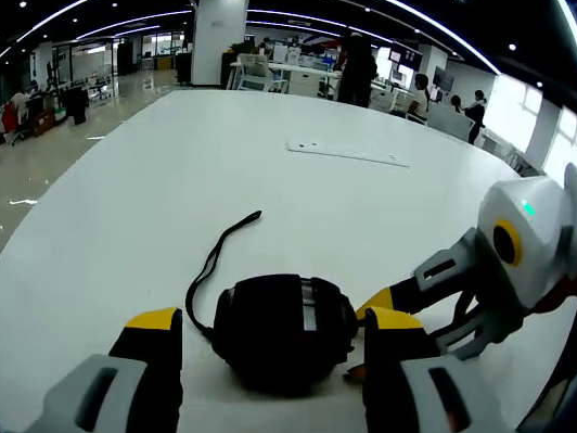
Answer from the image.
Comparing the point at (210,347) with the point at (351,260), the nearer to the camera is the point at (210,347).
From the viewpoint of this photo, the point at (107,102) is 308.9 centimeters away.
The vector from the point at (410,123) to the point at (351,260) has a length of 103.7 centimeters.
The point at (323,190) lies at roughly 34.1 centimeters from the camera.
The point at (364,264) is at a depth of 24.0 centimeters.
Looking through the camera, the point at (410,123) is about 96.5 centimeters away.
